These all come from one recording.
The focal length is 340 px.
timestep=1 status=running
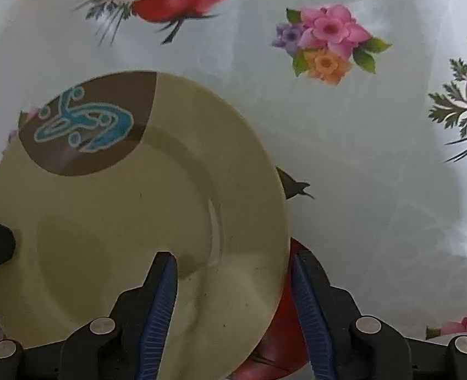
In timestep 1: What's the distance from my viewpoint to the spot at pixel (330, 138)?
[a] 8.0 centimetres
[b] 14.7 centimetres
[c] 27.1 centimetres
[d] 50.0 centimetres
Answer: [b] 14.7 centimetres
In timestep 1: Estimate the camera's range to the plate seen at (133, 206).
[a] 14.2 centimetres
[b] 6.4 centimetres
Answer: [a] 14.2 centimetres
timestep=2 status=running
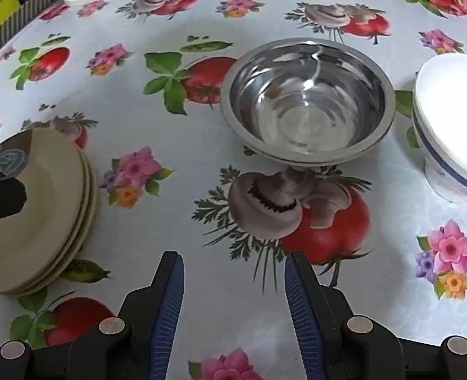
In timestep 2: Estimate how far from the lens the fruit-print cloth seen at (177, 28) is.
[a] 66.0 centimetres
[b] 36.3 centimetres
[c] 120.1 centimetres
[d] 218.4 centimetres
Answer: [b] 36.3 centimetres
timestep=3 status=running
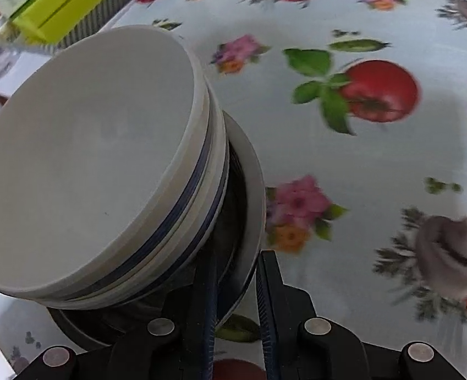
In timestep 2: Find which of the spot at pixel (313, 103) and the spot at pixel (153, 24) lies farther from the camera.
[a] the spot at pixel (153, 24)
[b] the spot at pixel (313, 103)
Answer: [a] the spot at pixel (153, 24)
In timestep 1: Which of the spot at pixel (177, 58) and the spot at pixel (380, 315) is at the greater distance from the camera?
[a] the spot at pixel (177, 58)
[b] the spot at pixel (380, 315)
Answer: [a] the spot at pixel (177, 58)
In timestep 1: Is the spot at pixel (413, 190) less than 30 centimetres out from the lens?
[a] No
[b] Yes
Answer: [b] Yes
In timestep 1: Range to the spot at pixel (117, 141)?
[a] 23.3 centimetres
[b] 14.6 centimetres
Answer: [b] 14.6 centimetres
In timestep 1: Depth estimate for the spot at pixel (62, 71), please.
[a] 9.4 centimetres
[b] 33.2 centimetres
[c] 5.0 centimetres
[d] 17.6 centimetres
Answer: [d] 17.6 centimetres
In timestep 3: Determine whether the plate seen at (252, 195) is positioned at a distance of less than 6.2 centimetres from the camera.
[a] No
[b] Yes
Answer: [a] No
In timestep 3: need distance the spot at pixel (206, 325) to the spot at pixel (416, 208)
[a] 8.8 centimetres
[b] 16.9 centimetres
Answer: [b] 16.9 centimetres
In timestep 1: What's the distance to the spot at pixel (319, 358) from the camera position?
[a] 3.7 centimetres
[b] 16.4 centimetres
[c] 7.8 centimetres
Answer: [c] 7.8 centimetres
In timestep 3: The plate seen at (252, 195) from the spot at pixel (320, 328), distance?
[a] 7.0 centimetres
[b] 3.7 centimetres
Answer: [a] 7.0 centimetres
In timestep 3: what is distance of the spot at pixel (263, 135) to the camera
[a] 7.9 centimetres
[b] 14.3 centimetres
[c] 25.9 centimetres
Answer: [c] 25.9 centimetres
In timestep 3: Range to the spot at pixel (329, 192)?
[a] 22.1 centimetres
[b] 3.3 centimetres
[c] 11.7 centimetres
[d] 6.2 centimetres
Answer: [a] 22.1 centimetres
